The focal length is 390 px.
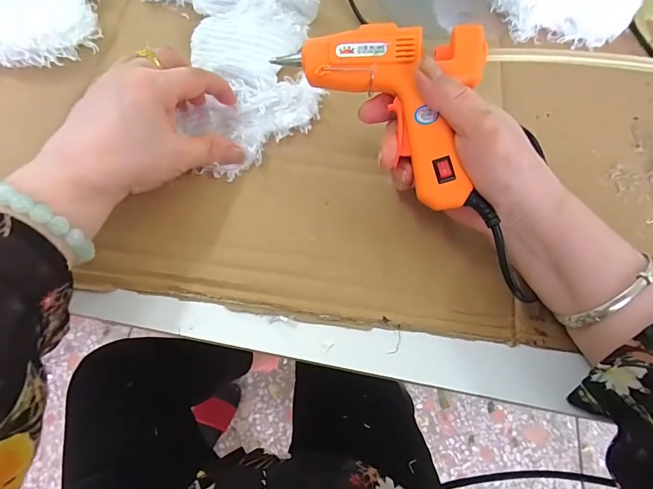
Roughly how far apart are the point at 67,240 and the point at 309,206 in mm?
151

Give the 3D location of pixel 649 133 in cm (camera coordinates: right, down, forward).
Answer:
(28.2, -9.7, 34.2)

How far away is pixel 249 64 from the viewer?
0.328 metres

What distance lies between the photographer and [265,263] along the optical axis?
271 millimetres

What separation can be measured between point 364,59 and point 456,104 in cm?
6.5

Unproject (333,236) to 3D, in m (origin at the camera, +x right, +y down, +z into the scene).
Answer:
(0.005, -0.006, 0.281)

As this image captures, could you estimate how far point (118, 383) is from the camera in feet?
1.523

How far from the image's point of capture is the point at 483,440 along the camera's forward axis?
96.4 cm

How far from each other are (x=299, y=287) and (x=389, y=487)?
0.608 ft

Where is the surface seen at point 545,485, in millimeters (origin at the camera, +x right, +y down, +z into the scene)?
(524, 579, 938)

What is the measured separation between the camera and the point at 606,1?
371mm

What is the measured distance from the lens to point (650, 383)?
21.1 centimetres

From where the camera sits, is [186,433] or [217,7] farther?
[186,433]

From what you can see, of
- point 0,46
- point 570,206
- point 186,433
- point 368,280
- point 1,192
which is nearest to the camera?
point 1,192

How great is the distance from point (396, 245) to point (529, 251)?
0.085 metres

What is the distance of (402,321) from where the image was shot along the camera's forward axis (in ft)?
0.868

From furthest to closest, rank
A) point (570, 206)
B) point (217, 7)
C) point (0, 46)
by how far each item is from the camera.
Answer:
1. point (217, 7)
2. point (0, 46)
3. point (570, 206)

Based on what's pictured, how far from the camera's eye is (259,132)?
0.306 meters

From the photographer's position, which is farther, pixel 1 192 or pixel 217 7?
pixel 217 7

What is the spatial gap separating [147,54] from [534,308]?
31.8 centimetres

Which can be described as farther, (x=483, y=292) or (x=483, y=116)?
(x=483, y=292)

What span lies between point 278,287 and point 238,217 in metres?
0.060

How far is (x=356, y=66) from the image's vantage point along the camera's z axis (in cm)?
24.7
